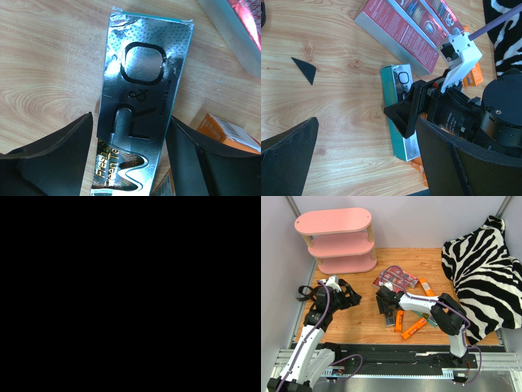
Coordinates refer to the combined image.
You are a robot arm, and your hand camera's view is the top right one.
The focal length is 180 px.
From this vantage point, how far off is the small black triangular scrap at (x=306, y=69)?
roughly 0.298 metres
Tell me the sideways offset of the small black triangular scrap at (x=306, y=69) relative to the end effector.
0.105 metres left
